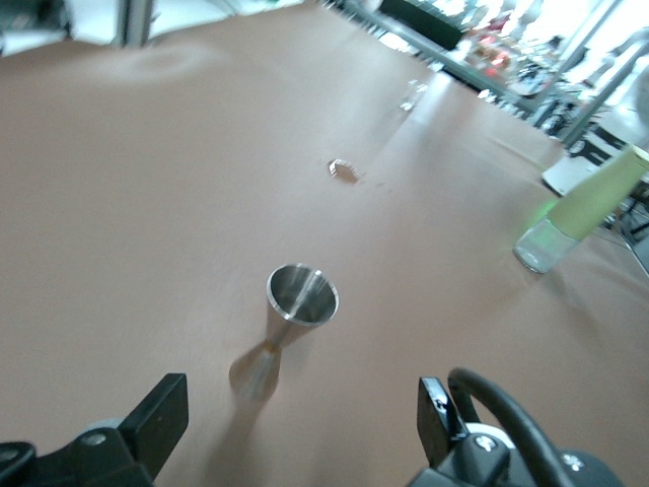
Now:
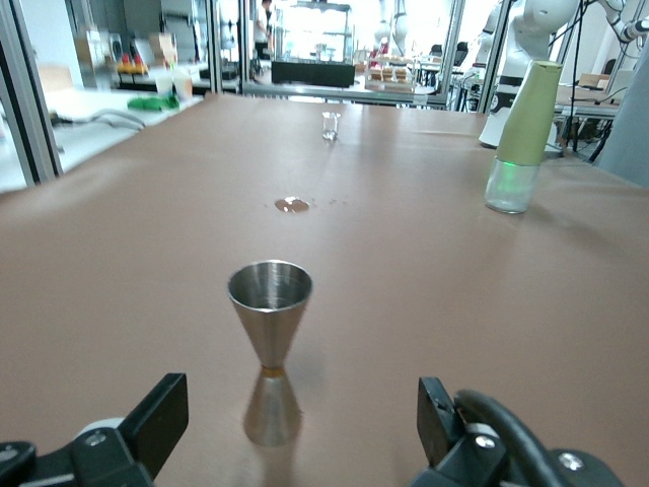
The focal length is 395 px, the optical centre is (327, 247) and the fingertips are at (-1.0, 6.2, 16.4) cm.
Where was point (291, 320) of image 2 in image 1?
[304, 329]
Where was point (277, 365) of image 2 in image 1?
[277, 346]
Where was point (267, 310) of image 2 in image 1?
[290, 317]
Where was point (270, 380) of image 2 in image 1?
[266, 354]
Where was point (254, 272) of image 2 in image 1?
[293, 272]
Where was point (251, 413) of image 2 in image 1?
[241, 367]
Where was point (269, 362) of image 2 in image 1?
[272, 341]
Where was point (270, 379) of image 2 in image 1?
[267, 353]
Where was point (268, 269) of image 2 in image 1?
[306, 273]
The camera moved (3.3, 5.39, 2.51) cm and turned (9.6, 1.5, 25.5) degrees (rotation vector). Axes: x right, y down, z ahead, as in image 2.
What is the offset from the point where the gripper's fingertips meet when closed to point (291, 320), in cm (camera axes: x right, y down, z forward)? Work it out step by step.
Same point in image 1: (304, 329)
Lens distortion: small
Corrected for the turn = (304, 329) rotated by (-9.6, -1.5, -25.5) degrees = (347, 403)
Parallax in y = 403 − 320 = 83 px
Pixels from centre = 403 − 247 = 156 px
Depth = (focal length × move down − pixels from centre × move ahead) ÷ parallax = (395 × 5.39 − 156 × 2.51) ÷ 83 = (2129.05 − 391.56) ÷ 83 = 1737.49 ÷ 83 = 20.9 cm
Right of the camera = (x − centre x) × depth ÷ focal length = (291 − 327) × 20.9 ÷ 395 = -1.9 cm
Down from the camera = (y − centre y) × depth ÷ focal length = (320 − 247) × 20.9 ÷ 395 = 3.9 cm
Offset = (right, down, depth) − fingertips = (-1.9, 3.9, 20.9) − (-1.0, 6.2, 16.4) = (-0.9, -2.3, 4.5) cm
If I closed now, would that point be between the fingertips? no
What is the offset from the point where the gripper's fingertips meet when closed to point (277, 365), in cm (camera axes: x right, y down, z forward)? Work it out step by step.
Same point in image 1: (277, 346)
Lens distortion: small
Corrected for the turn = (277, 346) rotated by (-9.6, -1.5, -25.5) degrees = (329, 434)
Parallax in y = 434 − 365 = 69 px
Pixels from centre = 434 − 247 = 187 px
Depth = (focal length × move down − pixels from centre × move ahead) ÷ parallax = (395 × 5.39 − 187 × 2.51) ÷ 69 = (2129.05 − 469.37) ÷ 69 = 1659.68 ÷ 69 = 24.1 cm
Right of the camera = (x − centre x) × depth ÷ focal length = (277 − 327) × 24.1 ÷ 395 = -3.1 cm
Down from the camera = (y − centre y) × depth ÷ focal length = (365 − 247) × 24.1 ÷ 395 = 7.2 cm
Offset = (right, down, depth) − fingertips = (-3.1, 7.2, 24.1) − (-1.0, 6.2, 16.4) = (-2.1, 1.0, 7.7) cm
If I closed now, would that point be between the fingertips? no
